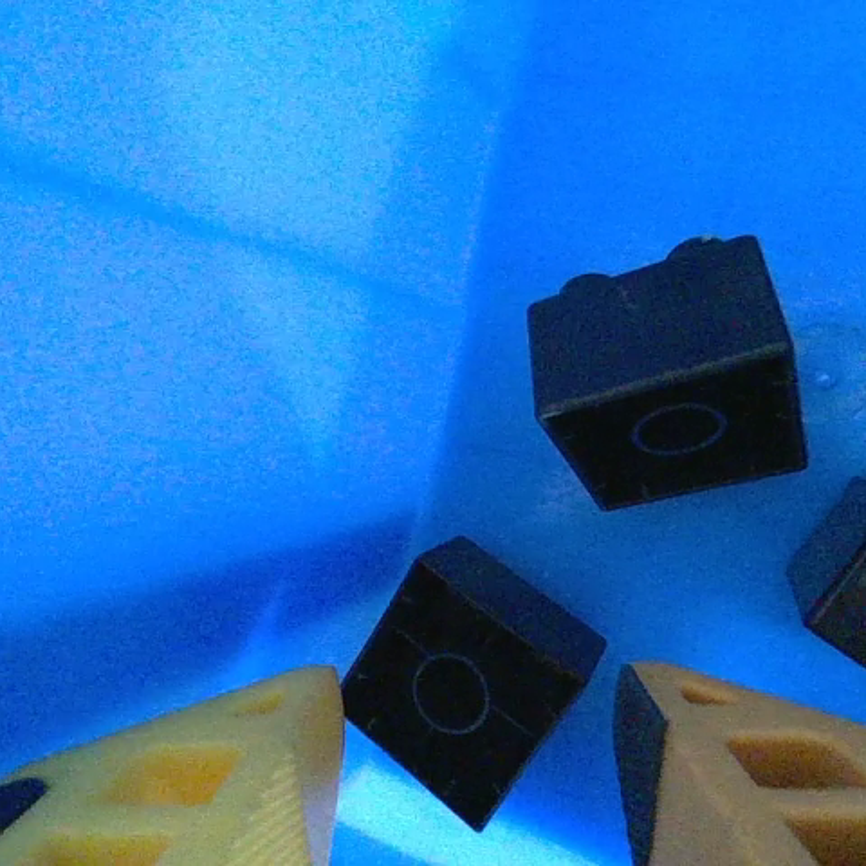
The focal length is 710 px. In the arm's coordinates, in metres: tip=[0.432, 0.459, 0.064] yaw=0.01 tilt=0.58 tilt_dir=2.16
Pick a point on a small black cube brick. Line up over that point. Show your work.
Small black cube brick: pixel (473, 663)
Where the gripper would land: (513, 669)
Gap right in the image ~ -0.007 m
Gap up in the image ~ 0.000 m
Image right, in the arm's axes = (cos(yaw), sin(yaw)) = (cos(0.01), sin(0.01)) = (1.000, 0.010)
Image up, in the arm's axes = (-sin(yaw), cos(yaw)) = (-0.010, 1.000)
Move = gap right * image right + gap up * image up = -0.007 * (1.000, 0.010) + 0.000 * (-0.010, 1.000) = (-0.007, 0.000) m
New position = tip + move = (0.432, 0.459) + (-0.007, 0.000) = (0.425, 0.459) m
Distance to move = sqrt((-0.007)**2 + 0.000**2) = 0.007 m
Already lined up (within 0.02 m)? 0.007 < 0.02, so yes
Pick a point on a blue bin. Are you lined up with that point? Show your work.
Blue bin: pixel (230, 248)
Where the gripper would land: (513, 669)
Gap right in the image ~ -0.019 m
Gap up in the image ~ 0.055 m
Image right, in the arm's axes = (cos(yaw), sin(yaw)) = (cos(0.01), sin(0.01)) = (1.000, 0.010)
Image up, in the arm's axes = (-sin(yaw), cos(yaw)) = (-0.010, 1.000)
Move = gap right * image right + gap up * image up = -0.019 * (1.000, 0.010) + 0.055 * (-0.010, 1.000) = (-0.020, 0.055) m
New position = tip + move = (0.432, 0.459) + (-0.020, 0.055) = (0.412, 0.514) m
Distance to move = sqrt((-0.020)**2 + 0.055**2) = 0.059 m
Lined up (within 0.02 m)? 0.059 >= 0.02, so no
